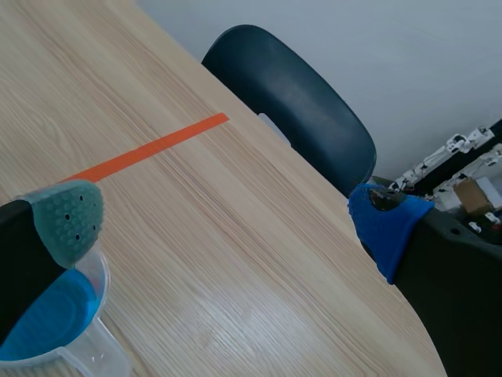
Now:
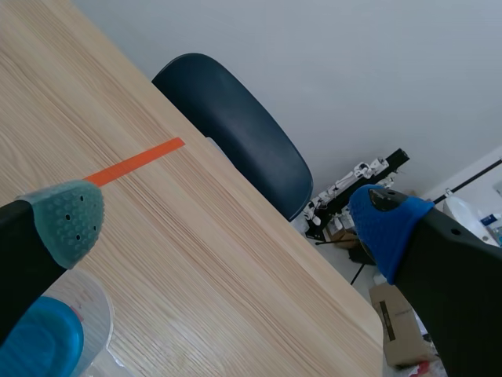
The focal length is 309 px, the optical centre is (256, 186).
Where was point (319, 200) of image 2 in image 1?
[404, 181]
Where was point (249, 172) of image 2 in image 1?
[302, 146]
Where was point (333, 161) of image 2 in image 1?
[421, 135]
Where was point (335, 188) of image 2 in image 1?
[423, 166]
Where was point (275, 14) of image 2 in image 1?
out of view
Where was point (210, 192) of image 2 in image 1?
[254, 167]
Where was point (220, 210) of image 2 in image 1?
[263, 186]
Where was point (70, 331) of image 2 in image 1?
[86, 299]
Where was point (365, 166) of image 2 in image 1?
[462, 139]
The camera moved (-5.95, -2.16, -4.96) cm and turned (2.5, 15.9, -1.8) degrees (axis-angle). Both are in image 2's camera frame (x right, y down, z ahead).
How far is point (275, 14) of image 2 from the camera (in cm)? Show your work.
Match in image 1: out of view, so can't triangulate
Depth ≈ 107.1 cm
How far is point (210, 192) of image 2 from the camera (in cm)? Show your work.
Match in image 1: (254, 167)
Lens distortion: small
With the camera's turn undone = (254, 167) rotated by (-2.5, -15.9, 1.8) degrees = (166, 179)
Shift in x = 166 - 210 = -44 px
Pixels from centre = 166 - 256 = -90 px
Depth = (focal length · move right - pixels from centre · move ahead) / shift = (309 · (-5.95) - (-90) · (-4.96)) / (-44) = (-1838.55 - 446.4) / (-44) = -2284.95 / (-44) = 51.9 cm
